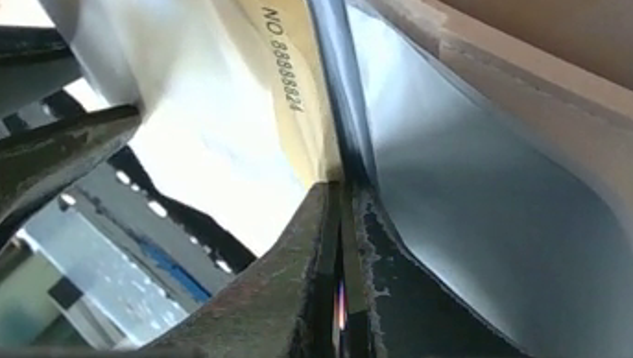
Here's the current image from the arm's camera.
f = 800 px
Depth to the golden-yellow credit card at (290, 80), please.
12.2 cm

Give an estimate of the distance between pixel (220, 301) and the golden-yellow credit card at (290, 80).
4.2 cm

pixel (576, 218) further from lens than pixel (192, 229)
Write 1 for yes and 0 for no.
0

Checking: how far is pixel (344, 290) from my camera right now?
10.6 cm

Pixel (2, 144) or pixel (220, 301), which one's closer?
pixel (220, 301)

